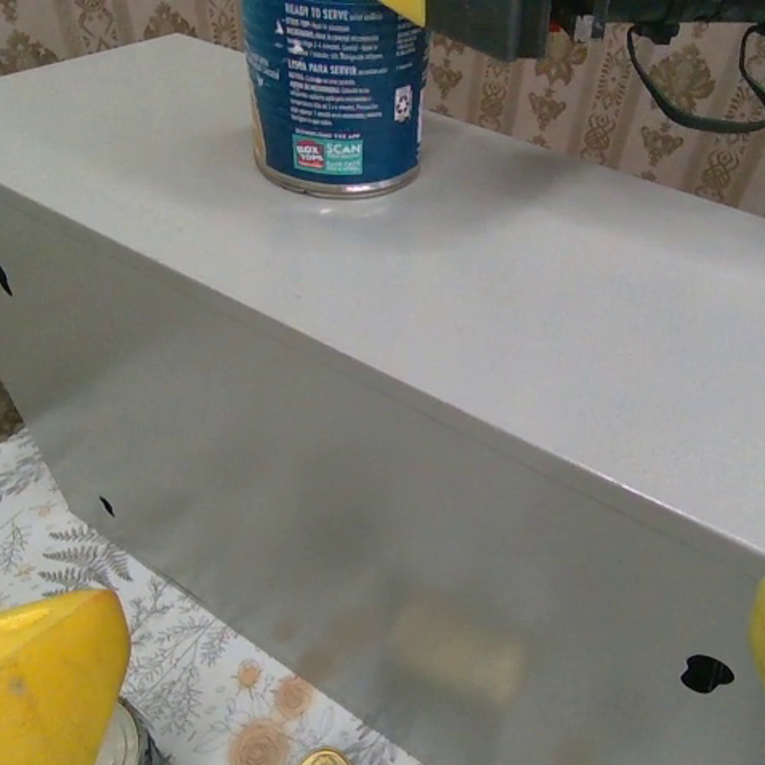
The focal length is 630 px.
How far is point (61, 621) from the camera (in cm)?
8.1
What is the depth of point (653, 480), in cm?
18.7
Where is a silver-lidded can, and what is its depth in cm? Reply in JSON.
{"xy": [122, 738], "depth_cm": 33.9}
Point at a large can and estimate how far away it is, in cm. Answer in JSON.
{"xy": [335, 64], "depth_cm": 24.5}
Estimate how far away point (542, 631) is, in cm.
25.0
